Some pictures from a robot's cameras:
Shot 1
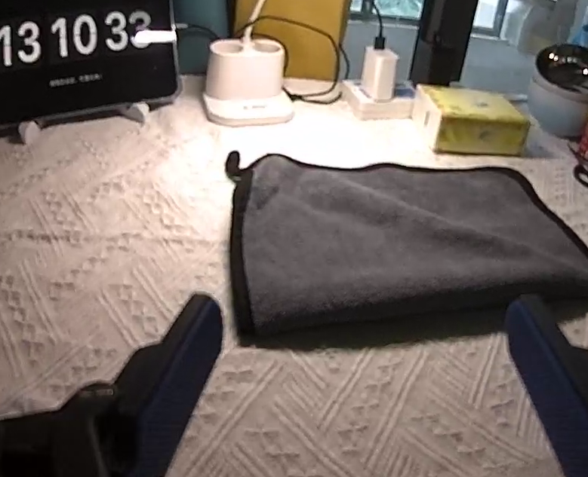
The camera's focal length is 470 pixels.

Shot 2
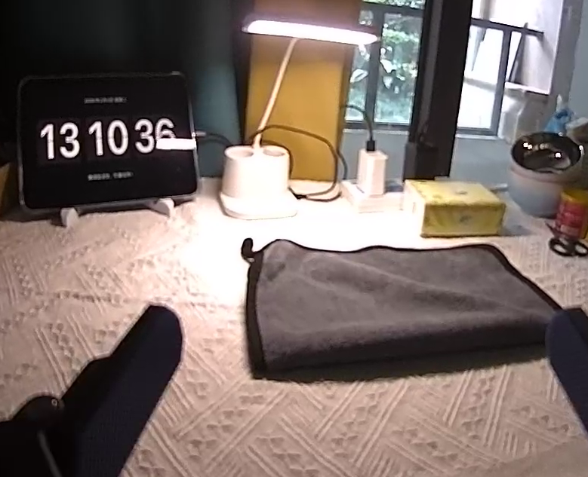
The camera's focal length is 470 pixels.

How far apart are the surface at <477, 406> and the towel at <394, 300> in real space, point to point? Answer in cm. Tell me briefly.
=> About 14 cm apart.
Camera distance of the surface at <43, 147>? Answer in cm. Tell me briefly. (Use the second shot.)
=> Looks like 53 cm.
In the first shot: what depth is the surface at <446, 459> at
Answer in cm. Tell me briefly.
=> I'd estimate 22 cm.
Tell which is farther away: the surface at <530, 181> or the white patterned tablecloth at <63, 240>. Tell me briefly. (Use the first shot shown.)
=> The surface at <530, 181> is farther.
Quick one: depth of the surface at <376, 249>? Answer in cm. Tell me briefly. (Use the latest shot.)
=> 52 cm.
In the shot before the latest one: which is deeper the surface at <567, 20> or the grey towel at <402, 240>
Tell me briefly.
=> the surface at <567, 20>
